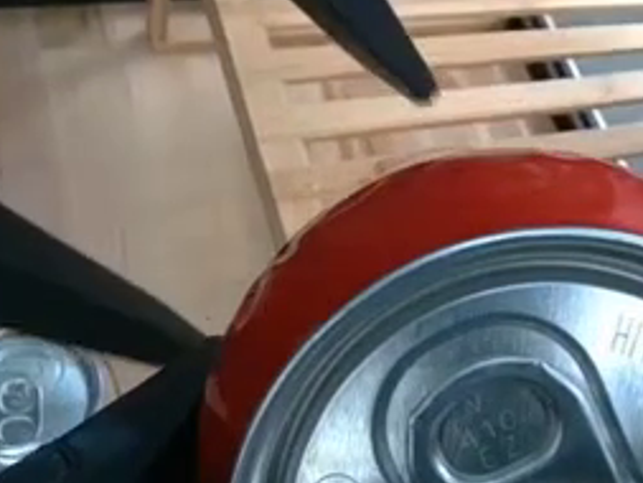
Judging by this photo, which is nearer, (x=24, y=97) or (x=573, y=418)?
(x=573, y=418)

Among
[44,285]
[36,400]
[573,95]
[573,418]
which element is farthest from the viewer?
[573,95]

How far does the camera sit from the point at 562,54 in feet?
1.176

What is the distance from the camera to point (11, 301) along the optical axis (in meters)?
0.138

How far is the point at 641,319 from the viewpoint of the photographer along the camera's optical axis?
6.6cm

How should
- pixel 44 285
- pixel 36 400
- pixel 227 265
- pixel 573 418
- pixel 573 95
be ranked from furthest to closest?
pixel 227 265, pixel 573 95, pixel 36 400, pixel 44 285, pixel 573 418

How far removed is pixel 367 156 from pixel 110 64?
260mm

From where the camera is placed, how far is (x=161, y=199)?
1.573ft

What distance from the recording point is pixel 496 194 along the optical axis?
0.071m

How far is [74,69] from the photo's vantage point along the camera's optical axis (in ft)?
1.680

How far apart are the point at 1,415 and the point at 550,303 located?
261mm

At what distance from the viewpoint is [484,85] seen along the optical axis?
348 mm

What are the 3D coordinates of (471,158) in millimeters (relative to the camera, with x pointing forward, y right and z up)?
(78, 14, 8)

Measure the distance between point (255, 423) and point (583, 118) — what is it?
32.9cm

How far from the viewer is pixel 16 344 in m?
0.300

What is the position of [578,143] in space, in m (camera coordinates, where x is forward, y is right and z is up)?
(0.335, 0.107, 0.041)

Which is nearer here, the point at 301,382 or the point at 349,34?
the point at 301,382

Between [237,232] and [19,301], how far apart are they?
340 mm

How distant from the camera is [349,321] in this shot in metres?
0.066

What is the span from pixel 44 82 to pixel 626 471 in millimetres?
486

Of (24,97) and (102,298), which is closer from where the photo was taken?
(102,298)

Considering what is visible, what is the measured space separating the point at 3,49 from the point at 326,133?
0.909ft

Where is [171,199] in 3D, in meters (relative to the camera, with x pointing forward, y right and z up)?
(0.481, -0.081, 0.023)
